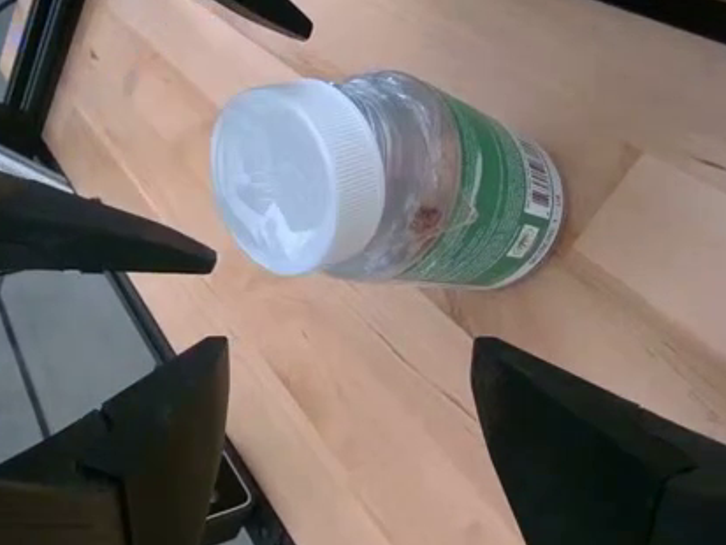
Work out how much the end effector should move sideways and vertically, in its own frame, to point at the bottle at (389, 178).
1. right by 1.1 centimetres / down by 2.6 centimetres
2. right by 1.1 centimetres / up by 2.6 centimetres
2
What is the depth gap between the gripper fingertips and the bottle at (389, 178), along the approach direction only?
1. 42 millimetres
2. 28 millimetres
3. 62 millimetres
1
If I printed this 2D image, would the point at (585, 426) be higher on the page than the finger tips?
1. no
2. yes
1
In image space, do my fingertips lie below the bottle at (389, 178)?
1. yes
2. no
1
